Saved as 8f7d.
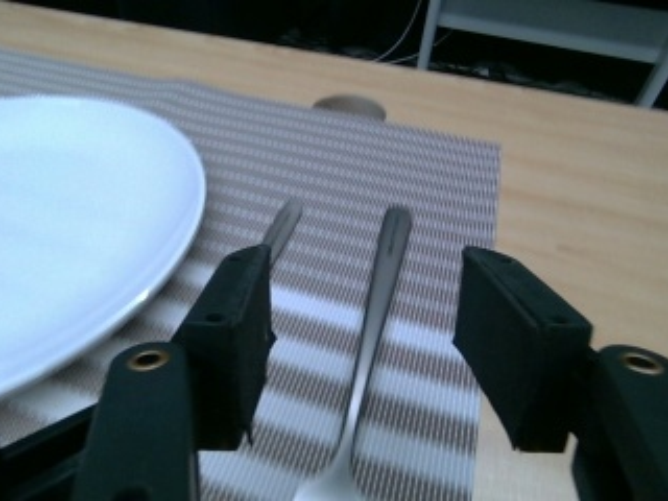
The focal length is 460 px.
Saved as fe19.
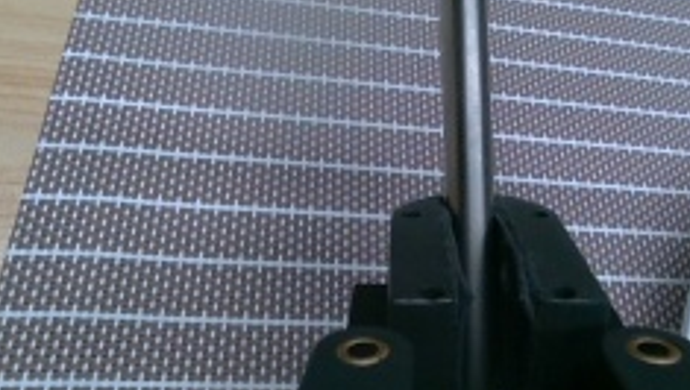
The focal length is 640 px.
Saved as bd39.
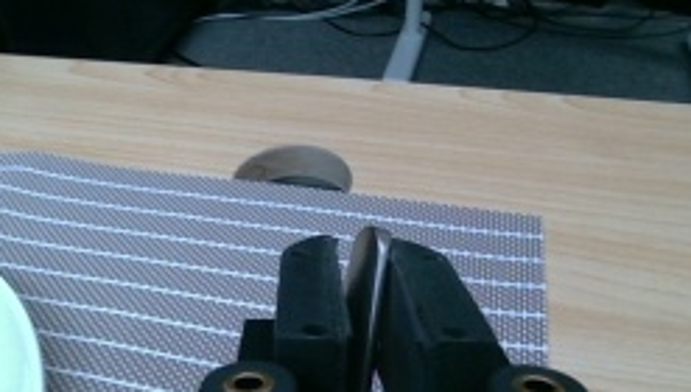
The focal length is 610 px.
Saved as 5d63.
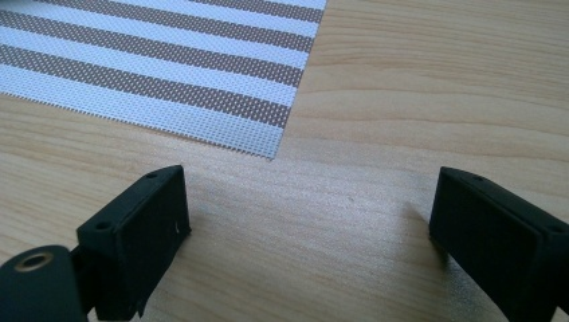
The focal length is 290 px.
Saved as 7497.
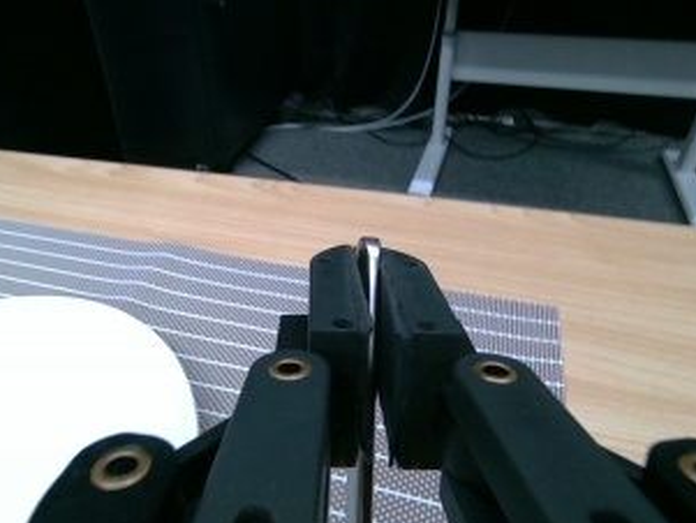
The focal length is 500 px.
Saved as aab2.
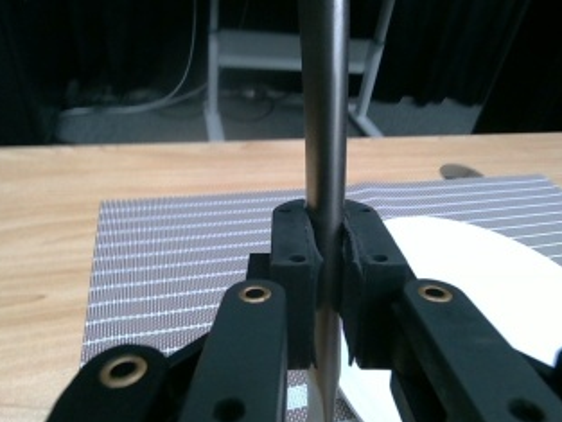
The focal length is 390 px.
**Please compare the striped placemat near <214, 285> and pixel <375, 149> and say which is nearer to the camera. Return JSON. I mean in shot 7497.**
{"answer": "striped placemat near <214, 285>"}

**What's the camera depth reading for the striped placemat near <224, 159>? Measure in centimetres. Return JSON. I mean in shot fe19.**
{"answer_cm": 14.6}

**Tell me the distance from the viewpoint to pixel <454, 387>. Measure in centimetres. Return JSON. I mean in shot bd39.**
{"answer_cm": 7.3}

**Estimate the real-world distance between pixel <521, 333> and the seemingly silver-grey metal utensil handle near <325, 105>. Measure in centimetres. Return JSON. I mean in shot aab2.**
{"answer_cm": 24.4}

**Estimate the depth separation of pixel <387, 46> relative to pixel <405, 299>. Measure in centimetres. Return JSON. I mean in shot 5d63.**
{"answer_cm": 5.3}

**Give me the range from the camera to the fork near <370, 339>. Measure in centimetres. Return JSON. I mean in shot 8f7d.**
{"answer_cm": 17.5}

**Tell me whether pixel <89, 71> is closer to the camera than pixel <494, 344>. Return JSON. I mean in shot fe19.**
{"answer": false}

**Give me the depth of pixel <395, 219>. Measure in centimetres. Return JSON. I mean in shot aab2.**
{"answer_cm": 30.2}

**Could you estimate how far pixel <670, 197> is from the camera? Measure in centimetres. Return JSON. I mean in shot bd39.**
{"answer_cm": 24.5}

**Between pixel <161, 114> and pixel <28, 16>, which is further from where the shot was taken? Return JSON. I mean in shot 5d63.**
{"answer": "pixel <28, 16>"}

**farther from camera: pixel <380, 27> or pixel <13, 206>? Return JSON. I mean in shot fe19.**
{"answer": "pixel <380, 27>"}

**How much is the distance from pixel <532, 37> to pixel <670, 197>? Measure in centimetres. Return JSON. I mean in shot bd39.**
{"answer_cm": 154.0}

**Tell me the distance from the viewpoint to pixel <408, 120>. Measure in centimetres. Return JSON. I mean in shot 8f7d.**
{"answer_cm": 30.0}

